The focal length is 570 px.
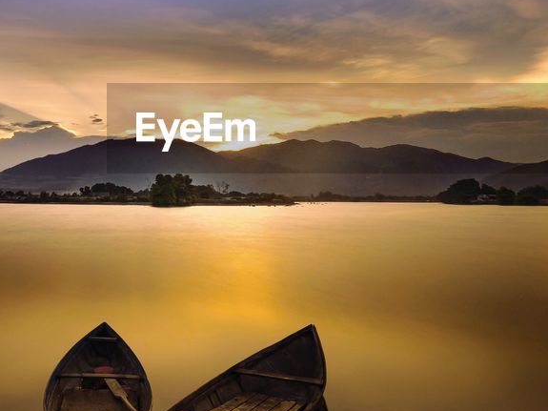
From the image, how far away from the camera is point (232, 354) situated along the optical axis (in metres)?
14.4

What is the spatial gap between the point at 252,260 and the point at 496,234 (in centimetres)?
2998

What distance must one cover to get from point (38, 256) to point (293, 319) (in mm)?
21524

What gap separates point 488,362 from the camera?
13906 millimetres

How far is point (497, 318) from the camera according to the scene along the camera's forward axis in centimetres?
1908

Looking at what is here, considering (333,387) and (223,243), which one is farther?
(223,243)

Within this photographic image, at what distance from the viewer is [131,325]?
17395 mm

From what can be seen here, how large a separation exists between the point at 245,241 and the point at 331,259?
496 inches

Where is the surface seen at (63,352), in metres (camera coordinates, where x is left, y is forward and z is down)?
(4.93, 14.05, 3.38)

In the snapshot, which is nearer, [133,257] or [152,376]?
[152,376]

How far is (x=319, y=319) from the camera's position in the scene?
18.6 meters

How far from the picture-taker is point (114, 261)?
107 feet

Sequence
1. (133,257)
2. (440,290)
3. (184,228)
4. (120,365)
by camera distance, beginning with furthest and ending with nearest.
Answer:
(184,228) > (133,257) > (440,290) > (120,365)

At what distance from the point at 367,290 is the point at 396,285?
189cm

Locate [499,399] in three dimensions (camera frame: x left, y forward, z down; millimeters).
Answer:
(-4375, 11403, 3679)

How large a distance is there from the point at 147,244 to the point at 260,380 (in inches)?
1343

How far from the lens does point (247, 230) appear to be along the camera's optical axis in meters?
58.3

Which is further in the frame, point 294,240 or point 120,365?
point 294,240

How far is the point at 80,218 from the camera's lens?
245 ft

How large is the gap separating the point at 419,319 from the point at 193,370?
8602mm

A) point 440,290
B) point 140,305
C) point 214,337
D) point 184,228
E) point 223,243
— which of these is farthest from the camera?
point 184,228

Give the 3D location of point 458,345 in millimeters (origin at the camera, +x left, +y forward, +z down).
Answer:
(-4923, 15503, 3652)

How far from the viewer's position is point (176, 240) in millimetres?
46242
